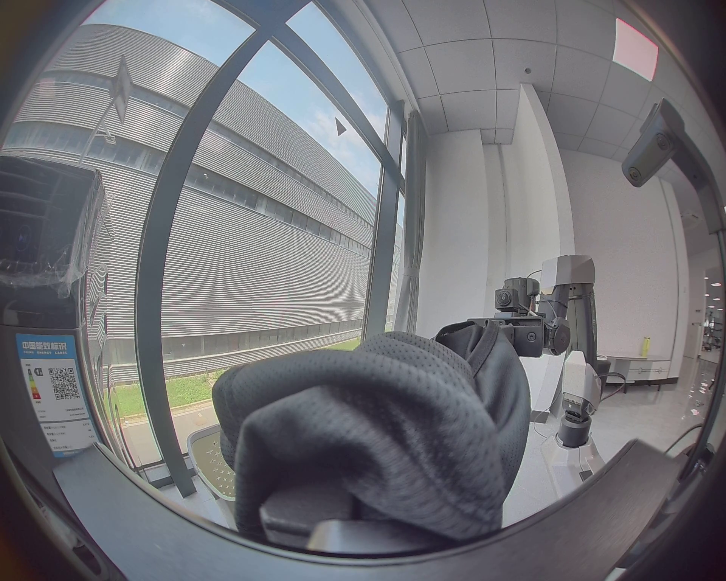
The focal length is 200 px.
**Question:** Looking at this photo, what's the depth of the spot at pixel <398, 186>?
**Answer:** About 169 cm from the camera.

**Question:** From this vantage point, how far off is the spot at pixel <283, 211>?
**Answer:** Roughly 82 cm.

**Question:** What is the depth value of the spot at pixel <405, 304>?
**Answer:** Maybe 178 cm.

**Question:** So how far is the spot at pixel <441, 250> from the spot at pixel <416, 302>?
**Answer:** 62 cm or so.

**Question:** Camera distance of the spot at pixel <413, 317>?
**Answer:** 182 cm.

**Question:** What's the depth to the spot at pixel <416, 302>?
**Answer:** The spot at pixel <416, 302> sits about 183 cm away.

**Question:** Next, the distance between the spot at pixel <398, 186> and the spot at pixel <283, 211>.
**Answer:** I'd say 127 cm.

